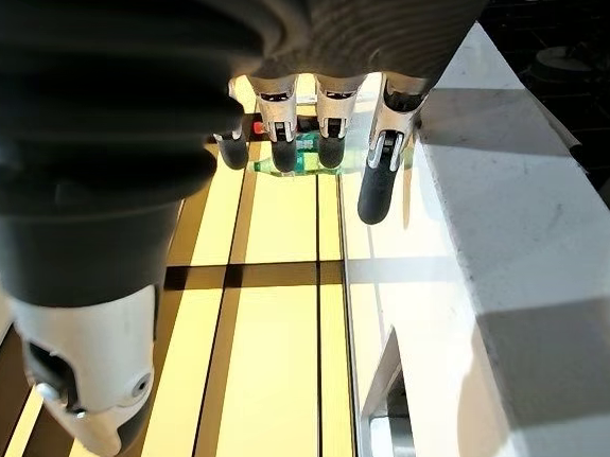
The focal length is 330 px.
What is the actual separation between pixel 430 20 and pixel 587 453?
3.50 inches

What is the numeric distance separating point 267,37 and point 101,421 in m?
0.08

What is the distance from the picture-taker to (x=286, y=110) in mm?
138

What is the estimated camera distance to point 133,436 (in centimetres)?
7.6

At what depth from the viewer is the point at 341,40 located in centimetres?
7.7

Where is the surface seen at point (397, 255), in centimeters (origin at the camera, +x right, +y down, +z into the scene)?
(4.3, 1.3, 15.8)

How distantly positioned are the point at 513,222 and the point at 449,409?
5.6 centimetres

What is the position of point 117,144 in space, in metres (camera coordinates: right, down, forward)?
(-0.028, -0.012, 0.050)

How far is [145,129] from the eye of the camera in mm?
49

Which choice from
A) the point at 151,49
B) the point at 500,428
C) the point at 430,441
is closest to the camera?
the point at 151,49

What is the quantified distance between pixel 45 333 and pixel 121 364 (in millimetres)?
15

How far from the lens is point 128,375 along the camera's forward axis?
0.07 metres

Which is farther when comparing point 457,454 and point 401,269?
point 401,269

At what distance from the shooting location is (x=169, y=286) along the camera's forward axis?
789 millimetres

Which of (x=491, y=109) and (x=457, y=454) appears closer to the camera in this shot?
(x=457, y=454)

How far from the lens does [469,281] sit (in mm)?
82

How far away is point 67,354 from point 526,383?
0.09 metres

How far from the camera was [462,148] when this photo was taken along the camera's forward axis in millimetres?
109

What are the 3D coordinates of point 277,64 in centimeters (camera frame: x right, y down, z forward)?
(-0.7, -4.2, 8.8)

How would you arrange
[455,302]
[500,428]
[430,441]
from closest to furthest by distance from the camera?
[500,428] < [455,302] < [430,441]

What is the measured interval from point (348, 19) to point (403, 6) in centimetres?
1.1

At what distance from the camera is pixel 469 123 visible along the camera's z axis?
0.382 feet

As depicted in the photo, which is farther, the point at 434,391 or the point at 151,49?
the point at 434,391
